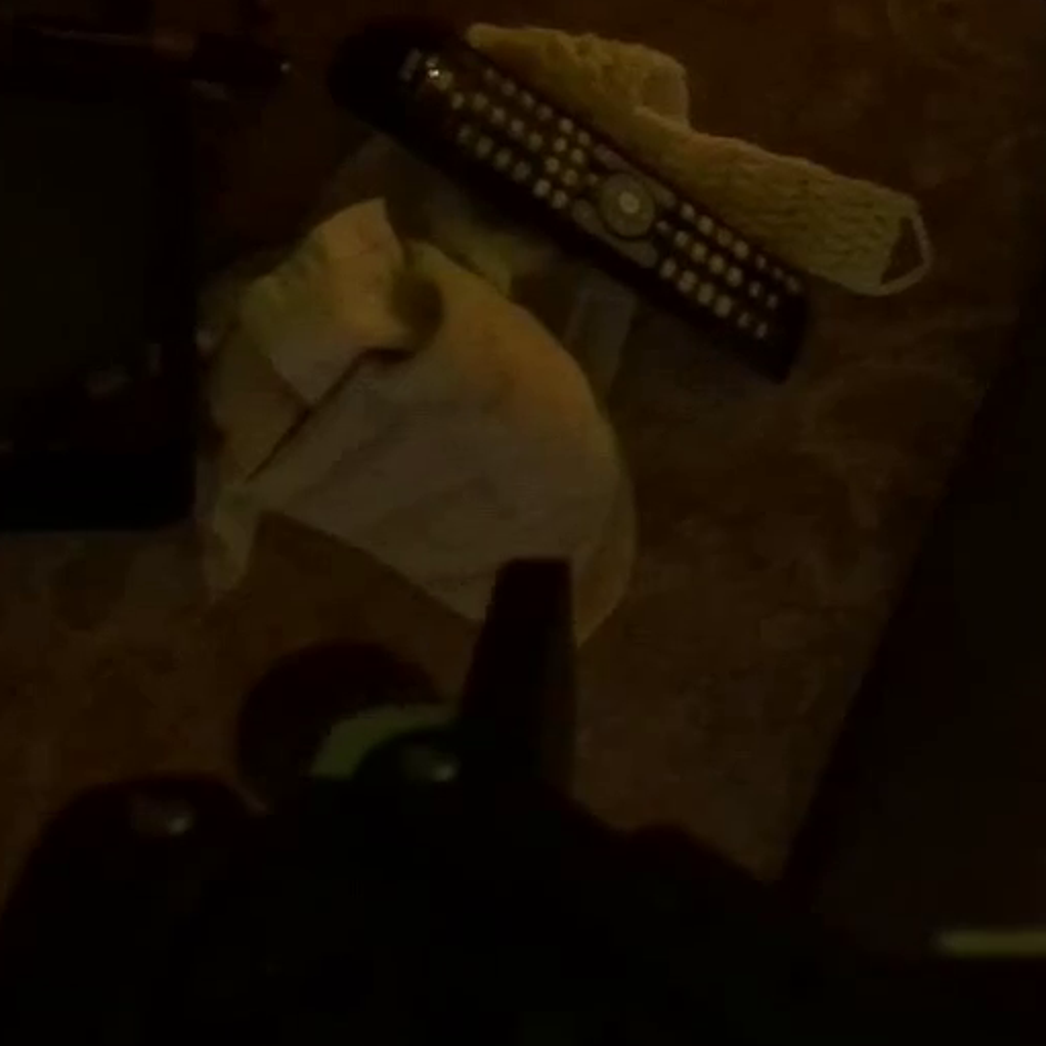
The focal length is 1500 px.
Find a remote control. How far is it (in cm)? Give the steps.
Position in the image: (414, 80)
Edges: (350, 35), (799, 339)
Apparent size = √((799 − 350)² + (339 − 35)²) = 542 px
True size ≈ 21.1 cm
Distance = focal length × true size ÷ apparent size = 1500 × 21.1 ÷ 542 = 58.4 cm
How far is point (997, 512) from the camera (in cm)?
66.2
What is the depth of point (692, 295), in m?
0.590
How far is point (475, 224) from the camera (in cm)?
56.7
